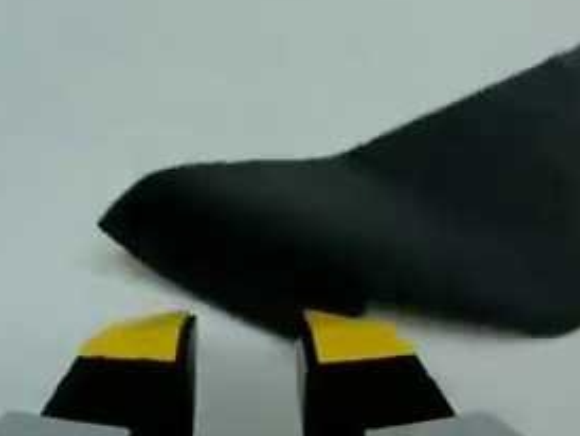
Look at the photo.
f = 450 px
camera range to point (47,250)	14.2 centimeters
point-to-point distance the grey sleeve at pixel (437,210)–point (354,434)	10.7 centimeters
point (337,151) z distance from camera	17.0 centimeters
